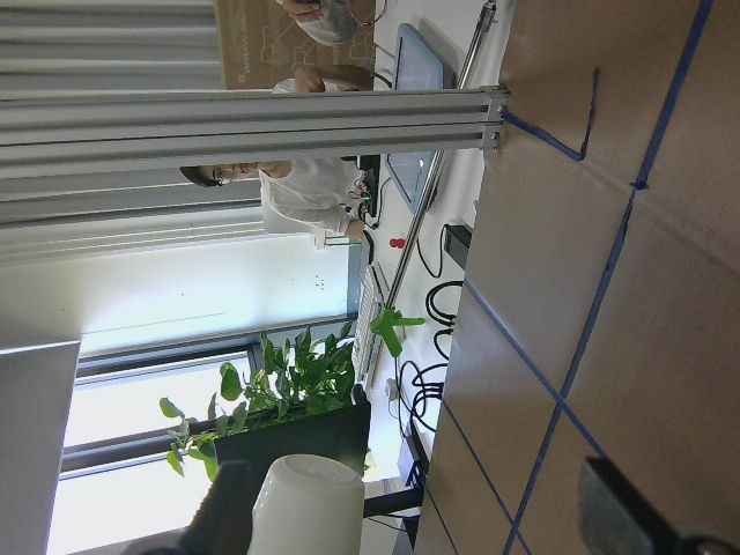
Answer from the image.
**Question:** Which of these is closer to the viewer: the surface at 401,189 or the surface at 612,162?
[1] the surface at 401,189
[2] the surface at 612,162
**Answer:** 2

**Question:** Estimate the depth separation of the surface at 572,291 relative to the surface at 24,138.
[1] 151 millimeters
[2] 71 millimeters
**Answer:** 2

**Question:** What's the spatial distance between the surface at 401,189 and the surface at 452,91?
[1] 835 millimeters
[2] 1404 millimeters
[3] 497 millimeters
**Answer:** 3

**Question:** What distance separates the surface at 383,453 from the camera?
[1] 1540 millimeters
[2] 974 millimeters
**Answer:** 1

**Question:** Give the depth of the surface at 713,186 relative to the camera.
[1] 375 millimeters
[2] 797 millimeters
**Answer:** 1

